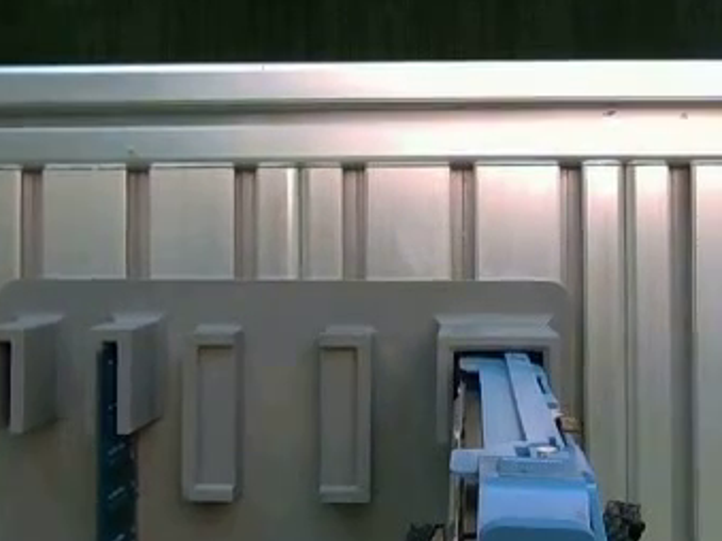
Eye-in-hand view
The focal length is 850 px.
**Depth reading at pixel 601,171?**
Maybe 29.9 cm.

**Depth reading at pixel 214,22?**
Maybe 114.3 cm.

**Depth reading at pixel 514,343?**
Maybe 26.6 cm.

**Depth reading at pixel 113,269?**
Maybe 32.0 cm.

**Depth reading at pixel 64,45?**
Maybe 117.2 cm.

